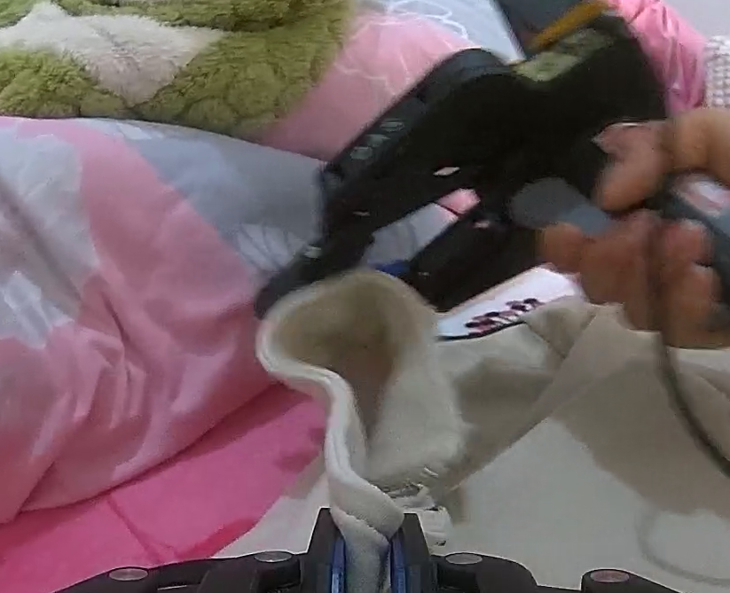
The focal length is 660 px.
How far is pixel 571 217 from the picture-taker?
0.207 meters

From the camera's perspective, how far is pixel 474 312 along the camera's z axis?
0.434 meters

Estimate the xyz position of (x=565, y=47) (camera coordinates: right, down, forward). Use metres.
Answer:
(0.064, -0.083, 0.200)

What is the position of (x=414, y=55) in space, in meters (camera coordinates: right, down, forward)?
(0.031, -0.153, 0.400)

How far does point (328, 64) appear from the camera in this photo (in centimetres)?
37.0

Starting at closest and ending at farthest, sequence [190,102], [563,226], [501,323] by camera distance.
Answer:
1. [563,226]
2. [190,102]
3. [501,323]

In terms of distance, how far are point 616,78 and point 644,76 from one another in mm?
11

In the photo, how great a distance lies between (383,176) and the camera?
0.212 m

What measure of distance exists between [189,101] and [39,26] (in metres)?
0.107

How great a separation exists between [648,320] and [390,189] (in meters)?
0.093

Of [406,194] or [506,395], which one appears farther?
[506,395]

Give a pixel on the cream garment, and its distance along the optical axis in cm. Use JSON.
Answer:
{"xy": [671, 433], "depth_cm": 23.4}

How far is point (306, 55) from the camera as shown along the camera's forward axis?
353 mm

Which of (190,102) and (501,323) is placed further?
(501,323)

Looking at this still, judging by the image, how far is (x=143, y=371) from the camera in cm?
30.2

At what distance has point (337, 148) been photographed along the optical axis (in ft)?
1.256

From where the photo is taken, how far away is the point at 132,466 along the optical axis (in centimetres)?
29.4

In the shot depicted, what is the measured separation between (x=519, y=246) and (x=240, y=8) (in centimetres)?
19.6
